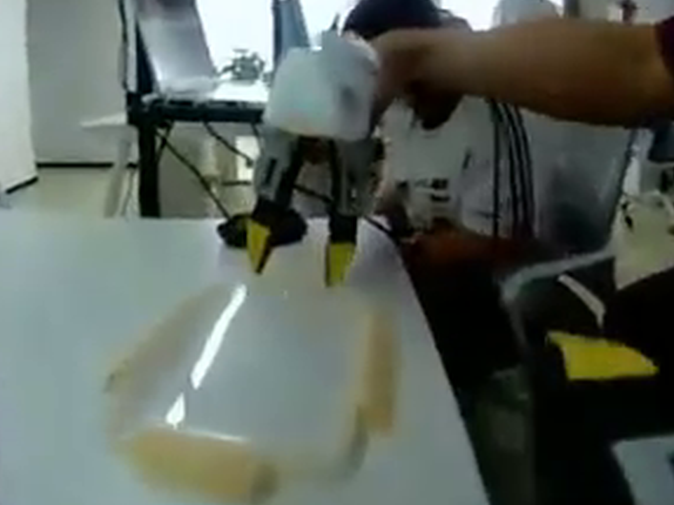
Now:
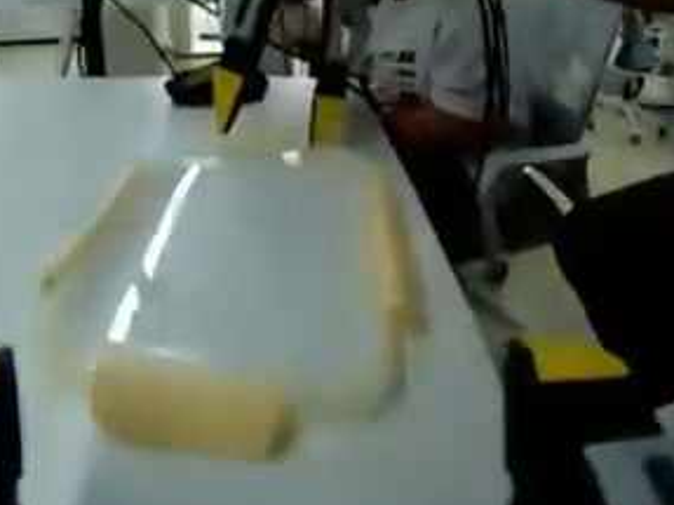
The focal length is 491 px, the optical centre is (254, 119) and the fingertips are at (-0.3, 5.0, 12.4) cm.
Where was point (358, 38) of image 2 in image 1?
[364, 191]
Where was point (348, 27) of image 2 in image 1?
[355, 184]
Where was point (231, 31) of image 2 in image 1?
[260, 192]
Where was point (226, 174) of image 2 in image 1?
[259, 307]
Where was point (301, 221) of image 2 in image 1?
[312, 346]
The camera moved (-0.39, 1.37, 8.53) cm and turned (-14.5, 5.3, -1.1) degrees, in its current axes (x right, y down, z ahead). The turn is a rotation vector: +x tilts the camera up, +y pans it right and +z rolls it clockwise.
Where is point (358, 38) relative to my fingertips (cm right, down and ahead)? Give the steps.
Same point in image 1: (364, 191)
Lens distortion: too large to triangulate
Estimated depth ≈ 32.3 cm
Right of the camera ≈ 7.0 cm
Down from the camera ≈ -5.5 cm
Offset = (right, down, depth) - fingertips = (7.0, -5.5, 32.3) - (-0.3, 5.0, 12.4) = (7.3, -10.5, 19.9) cm
Between the fingers? no
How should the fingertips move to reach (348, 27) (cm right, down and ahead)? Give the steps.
Same point in image 1: (355, 184)
Lens distortion: too large to triangulate
Estimated depth ≈ 32.5 cm
Right of the camera ≈ 6.4 cm
Down from the camera ≈ -6.3 cm
Offset = (right, down, depth) - fingertips = (6.4, -6.3, 32.5) - (-0.3, 5.0, 12.4) = (6.7, -11.3, 20.1) cm
Between the fingers? no
